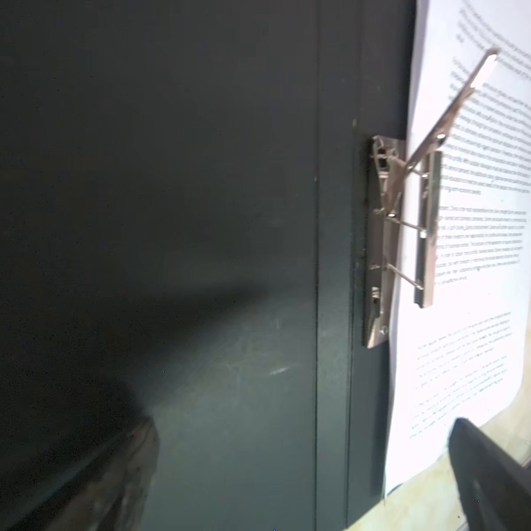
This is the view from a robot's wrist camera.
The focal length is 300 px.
Relative to the gripper's current aim, how far over and up or down is the shiny metal clip at (393, 230)? I need it in meters. right by 0.047 meters, up by 0.036 meters
Checking: how far is the shiny metal clip at (393, 230) from my camera right now? I need it in meters. about 0.146 meters
